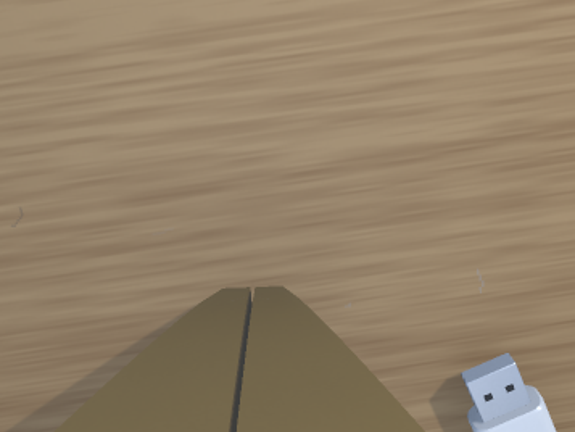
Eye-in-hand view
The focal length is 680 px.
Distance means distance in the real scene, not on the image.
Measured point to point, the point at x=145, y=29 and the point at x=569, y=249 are 0.104m apart.
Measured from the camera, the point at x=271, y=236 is 0.146m away.
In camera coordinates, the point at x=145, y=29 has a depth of 0.128m.
